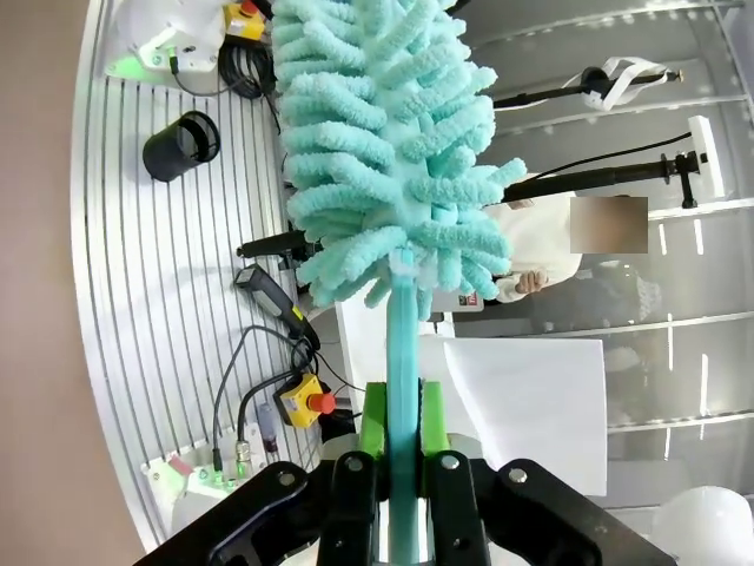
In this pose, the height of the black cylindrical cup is 3.7 inches.
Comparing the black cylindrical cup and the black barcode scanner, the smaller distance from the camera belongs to the black cylindrical cup.
